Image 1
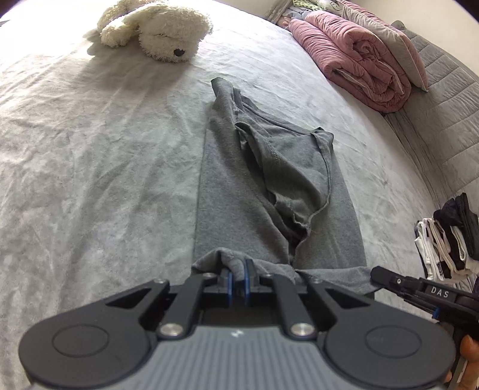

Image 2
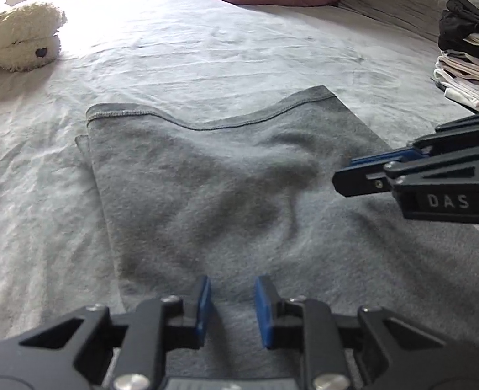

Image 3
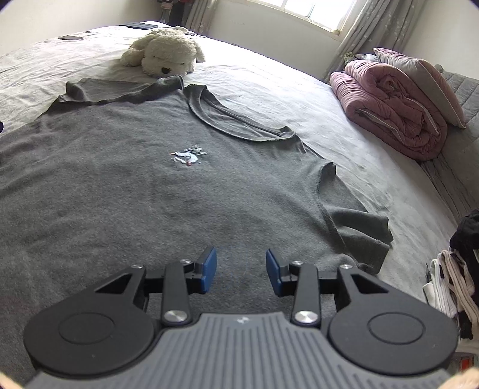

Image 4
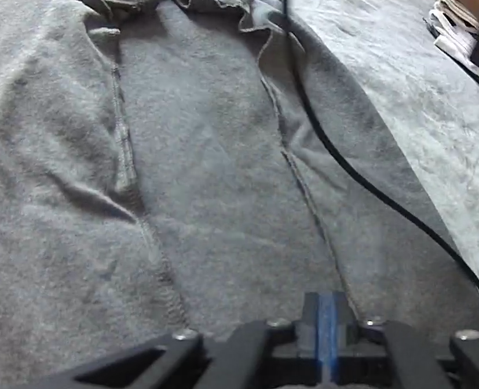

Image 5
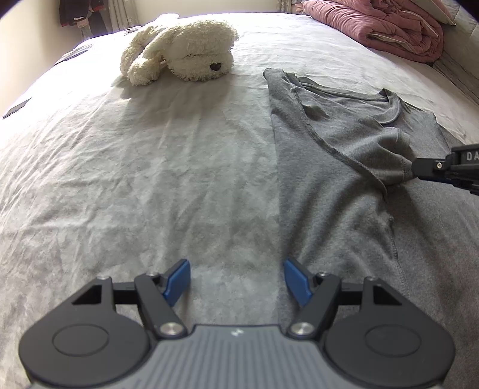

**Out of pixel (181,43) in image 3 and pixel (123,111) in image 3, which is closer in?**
Pixel (123,111) in image 3

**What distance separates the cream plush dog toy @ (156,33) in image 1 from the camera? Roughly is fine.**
279 millimeters

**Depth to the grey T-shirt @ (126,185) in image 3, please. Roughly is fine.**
212 millimeters

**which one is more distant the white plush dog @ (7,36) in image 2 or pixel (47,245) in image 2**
The white plush dog @ (7,36) in image 2

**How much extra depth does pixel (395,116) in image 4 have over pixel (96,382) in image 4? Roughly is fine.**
281 millimeters

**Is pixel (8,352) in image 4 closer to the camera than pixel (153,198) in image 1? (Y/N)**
Y

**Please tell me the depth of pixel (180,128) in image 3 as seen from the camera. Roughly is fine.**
322 millimeters

